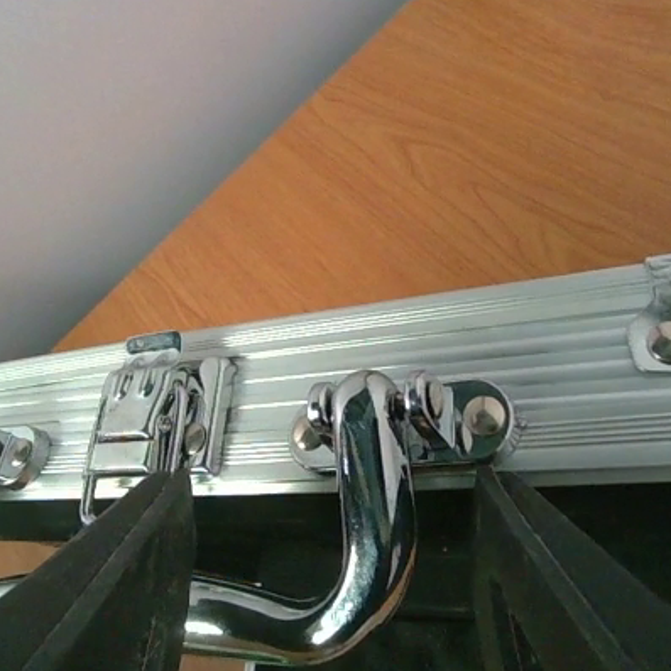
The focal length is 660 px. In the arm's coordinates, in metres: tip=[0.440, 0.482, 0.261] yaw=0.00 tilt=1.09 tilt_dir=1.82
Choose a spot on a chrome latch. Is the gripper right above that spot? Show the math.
Chrome latch: at (161, 423)
Where the gripper would land: (579, 640)
Offset right in the image ≈ -0.033 m
Offset up in the image ≈ 0.017 m
Image right, in the arm's axes = (cos(yaw), sin(yaw)) = (cos(0.00), sin(0.00)) = (1.000, 0.000)
Image up, in the arm's axes = (-sin(yaw), cos(yaw)) = (0.000, 1.000)
Move = offset right * image right + offset up * image up = -0.033 * (1.000, 0.000) + 0.017 * (0.000, 1.000) = (-0.033, 0.017) m
New position = tip + move = (0.440, 0.482) + (-0.033, 0.017) = (0.407, 0.499) m
Length of the move = sqrt((-0.033)^2 + 0.017^2) = 0.037 m
Lined up (within 0.02 m)? 0.037 >= 0.02, so no
